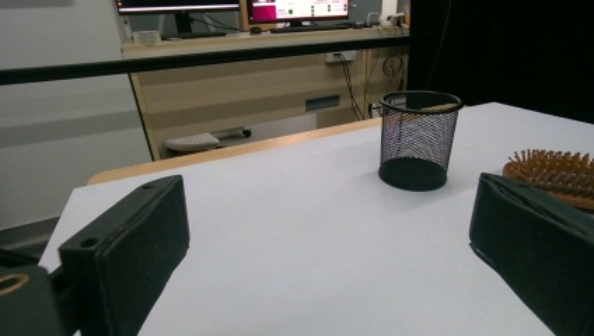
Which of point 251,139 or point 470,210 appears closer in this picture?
point 470,210

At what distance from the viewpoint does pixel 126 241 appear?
2.47 inches

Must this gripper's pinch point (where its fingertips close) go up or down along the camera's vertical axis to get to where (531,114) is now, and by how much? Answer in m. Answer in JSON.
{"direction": "up", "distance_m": 0.114}

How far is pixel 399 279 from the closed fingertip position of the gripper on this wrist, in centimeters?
16.5

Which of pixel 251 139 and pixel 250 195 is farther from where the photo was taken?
pixel 251 139

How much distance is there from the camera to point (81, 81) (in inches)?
46.08

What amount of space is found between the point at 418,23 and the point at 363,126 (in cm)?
105.4

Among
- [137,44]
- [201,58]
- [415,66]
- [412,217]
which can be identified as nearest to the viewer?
[412,217]

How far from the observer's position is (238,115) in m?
1.531

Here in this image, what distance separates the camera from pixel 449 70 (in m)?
1.459

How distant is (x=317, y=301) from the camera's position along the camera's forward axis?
0.732 ft

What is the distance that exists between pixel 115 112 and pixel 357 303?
4.429 ft

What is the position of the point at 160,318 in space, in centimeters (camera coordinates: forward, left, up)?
(21.5, 9.8, -10.7)

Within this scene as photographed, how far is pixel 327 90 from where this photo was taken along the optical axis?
1.661 m

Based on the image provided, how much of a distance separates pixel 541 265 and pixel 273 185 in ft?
1.074

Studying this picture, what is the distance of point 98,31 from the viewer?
1.133 meters

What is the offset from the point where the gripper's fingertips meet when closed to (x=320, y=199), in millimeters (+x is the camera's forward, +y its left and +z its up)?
(236, -16, -29)

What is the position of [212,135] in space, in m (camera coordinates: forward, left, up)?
(2.207, 0.618, 0.239)

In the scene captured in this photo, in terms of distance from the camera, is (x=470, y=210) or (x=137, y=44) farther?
(x=137, y=44)

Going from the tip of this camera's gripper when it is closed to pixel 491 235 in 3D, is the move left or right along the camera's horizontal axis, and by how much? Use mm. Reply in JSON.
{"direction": "right", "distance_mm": 44}

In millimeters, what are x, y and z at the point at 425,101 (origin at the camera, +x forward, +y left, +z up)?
(374, -158, 82)

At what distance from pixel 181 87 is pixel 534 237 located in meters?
1.460

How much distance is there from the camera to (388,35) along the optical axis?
164.3cm

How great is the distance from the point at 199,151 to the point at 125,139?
702 millimetres

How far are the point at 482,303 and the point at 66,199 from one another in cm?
157.5

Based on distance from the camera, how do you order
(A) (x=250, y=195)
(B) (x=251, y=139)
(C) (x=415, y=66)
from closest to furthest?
(A) (x=250, y=195) → (C) (x=415, y=66) → (B) (x=251, y=139)

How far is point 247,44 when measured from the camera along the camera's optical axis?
4.521 feet
